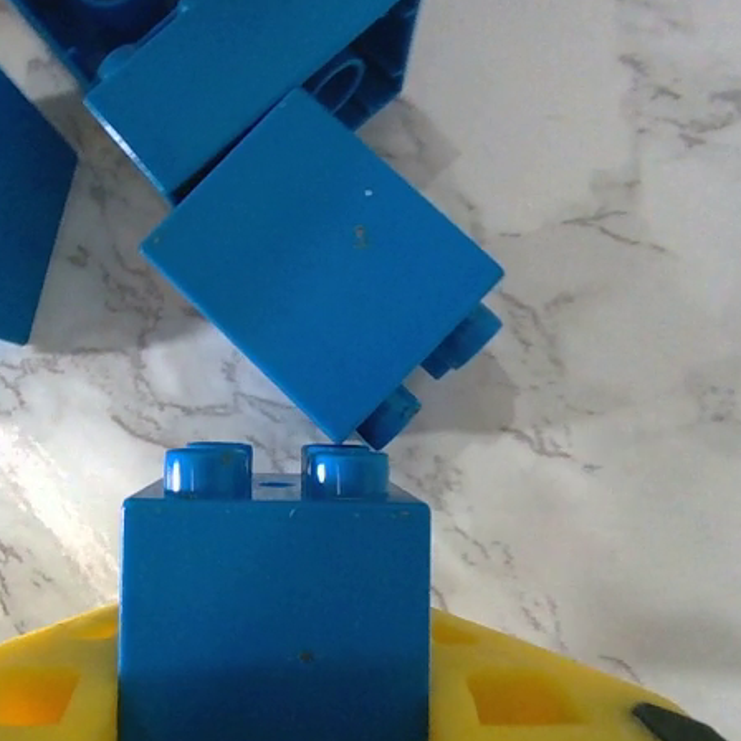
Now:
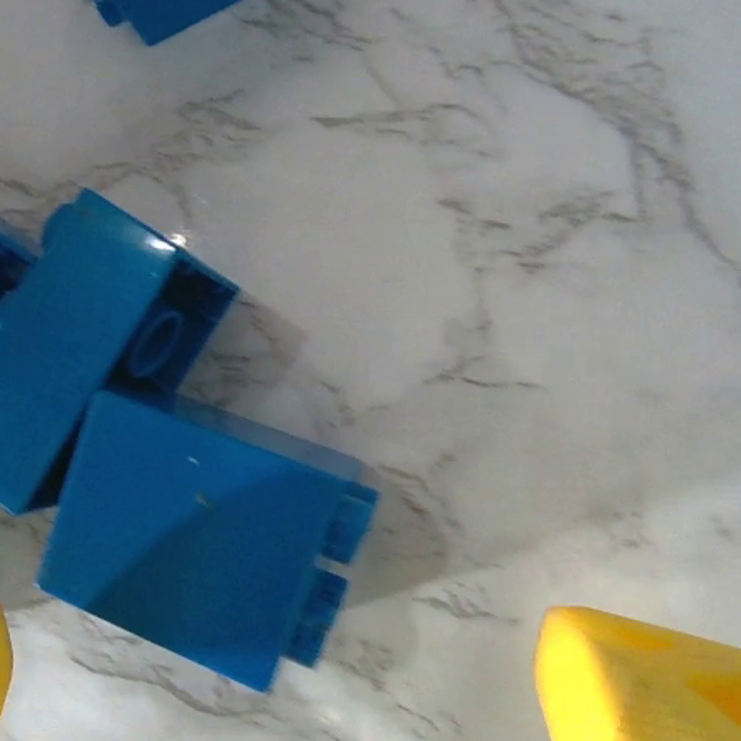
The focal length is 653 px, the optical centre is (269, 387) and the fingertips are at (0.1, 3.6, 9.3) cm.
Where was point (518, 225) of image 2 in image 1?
[689, 99]
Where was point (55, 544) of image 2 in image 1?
[177, 216]
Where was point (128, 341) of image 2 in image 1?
[326, 62]
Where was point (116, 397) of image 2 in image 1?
[313, 101]
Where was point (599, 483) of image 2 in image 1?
[703, 355]
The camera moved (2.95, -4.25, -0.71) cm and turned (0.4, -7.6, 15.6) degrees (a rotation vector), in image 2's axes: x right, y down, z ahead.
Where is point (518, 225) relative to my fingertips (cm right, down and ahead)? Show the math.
Same point in image 1: (689, 99)
Lens distortion: small
Corrected for the turn = (689, 99) rotated by (-0.4, 7.6, -15.6) degrees = (715, -46)
Parallax in y = -46 - 225 = -271 px
Pixels from centre = -46 - 387 = -433 px
Depth = (focal length × move down - pixels from centre × move ahead) / parallax = (653 × (-4.25) - (-433) × (-0.71)) / (-271) = (-2775.25 - 307.43) / (-271) = -3082.68 / (-271) = 11.4 cm
Right of the camera = (x - centre x) × depth / focal length = (518 - 269) × 11.4 / 653 = 4.3 cm
Down from the camera = (y - centre y) × depth / focal length = (225 - 387) × 11.4 / 653 = -2.8 cm
Offset = (right, down, depth) - fingertips = (4.3, -2.8, 11.4) - (0.1, 3.6, 9.3) = (4.2, -6.4, 2.1) cm
Between the fingers? no
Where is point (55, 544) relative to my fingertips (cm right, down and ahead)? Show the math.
Same point in image 1: (177, 216)
Lens distortion: small
Corrected for the turn = (177, 216) rotated by (-0.4, 7.6, -15.6) degrees = (222, 242)
Parallax in y = 242 - 544 = -302 px
Pixels from centre = 242 - 387 = -145 px
Depth = (focal length × move down - pixels from centre × move ahead) / parallax = (653 × (-4.25) - (-145) × (-0.71)) / (-302) = (-2775.25 - 102.95) / (-302) = -2878.2 / (-302) = 9.5 cm
Right of the camera = (x - centre x) × depth / focal length = (55 - 269) × 9.5 / 653 = -3.1 cm
Down from the camera = (y - centre y) × depth / focal length = (544 - 387) × 9.5 / 653 = 2.3 cm
Offset = (right, down, depth) - fingertips = (-3.1, 2.3, 9.5) - (0.1, 3.6, 9.3) = (-3.2, -1.3, 0.2) cm
Between the fingers? maybe
